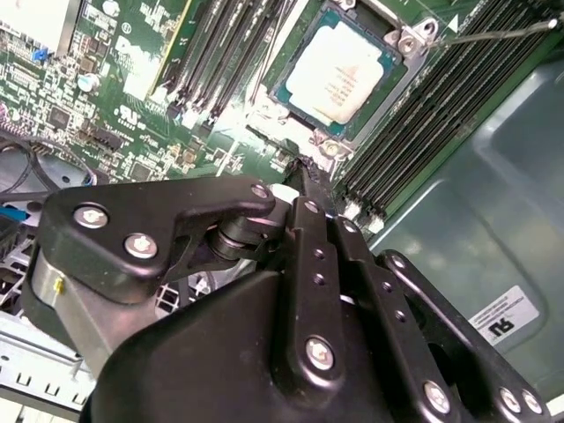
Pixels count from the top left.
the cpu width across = 44 millimeters
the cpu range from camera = 192 millimeters
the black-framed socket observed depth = 204 millimeters
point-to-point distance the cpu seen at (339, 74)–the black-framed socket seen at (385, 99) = 33 millimeters
